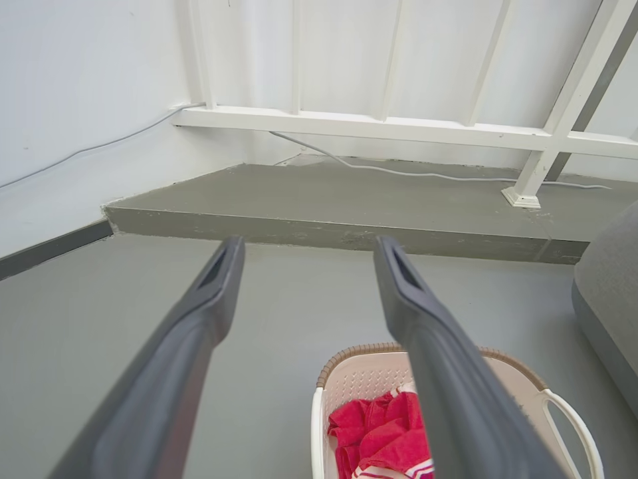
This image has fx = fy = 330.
point (377, 388) depth (from camera)	44.9 cm.
distance from point (494, 332) to point (377, 388)	26.9 cm.
point (485, 178) observed depth	86.5 cm.
